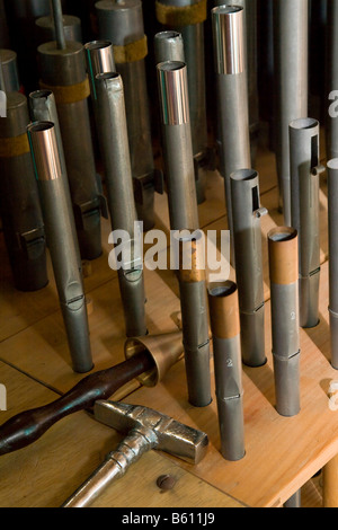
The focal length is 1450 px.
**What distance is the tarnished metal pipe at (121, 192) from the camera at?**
118.6 cm

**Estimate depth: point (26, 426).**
113.7 cm

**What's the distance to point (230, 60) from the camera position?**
119.6 cm

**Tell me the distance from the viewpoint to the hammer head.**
114.0 cm

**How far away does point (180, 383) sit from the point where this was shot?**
121.2 cm

